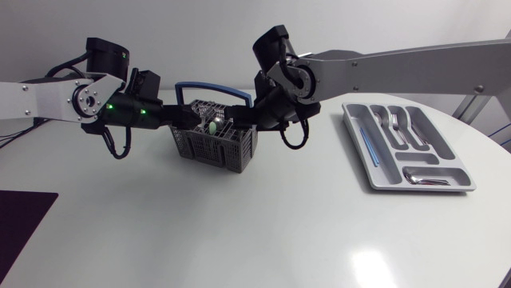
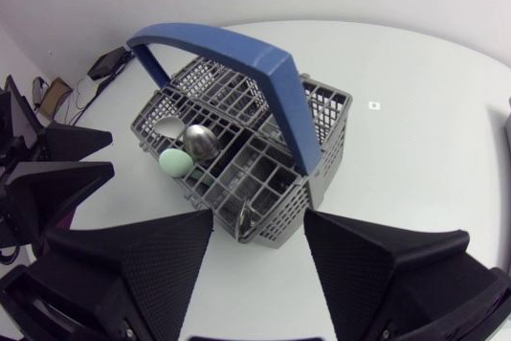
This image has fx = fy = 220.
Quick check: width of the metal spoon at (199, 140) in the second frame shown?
33 millimetres
